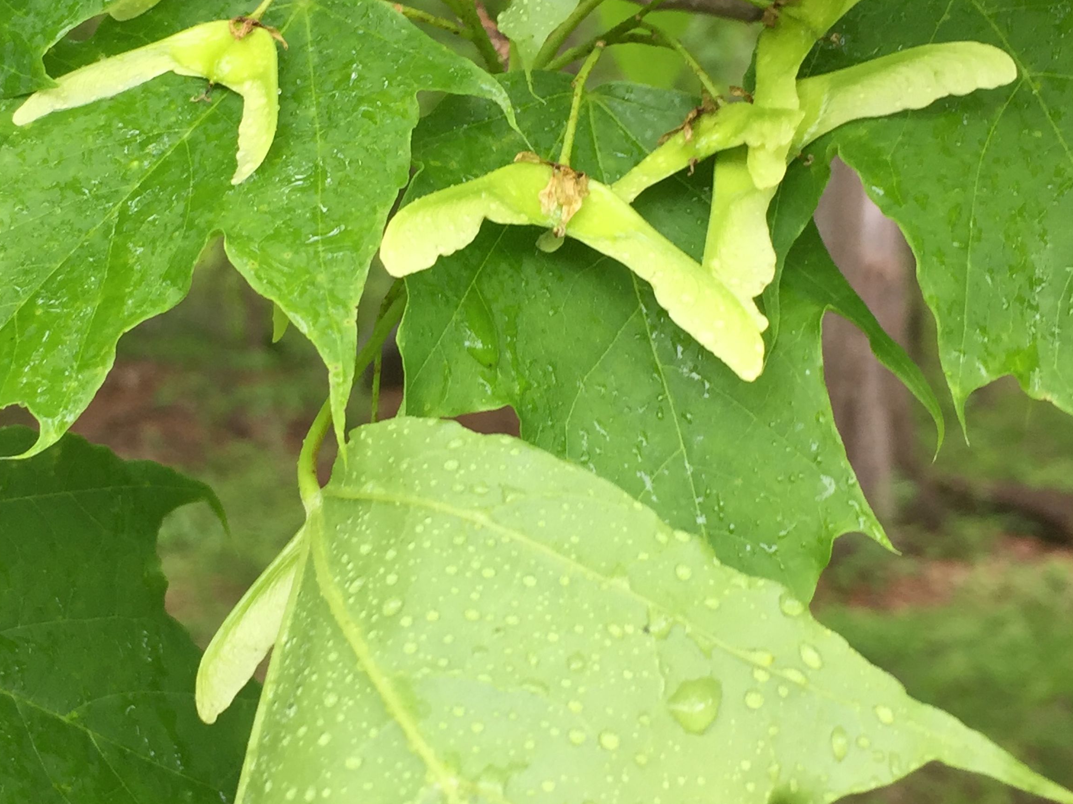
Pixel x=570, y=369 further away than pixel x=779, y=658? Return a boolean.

true

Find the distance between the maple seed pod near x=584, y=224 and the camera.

30.4 cm

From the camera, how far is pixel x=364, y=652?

27.8 cm

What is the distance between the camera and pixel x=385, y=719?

26.9 cm

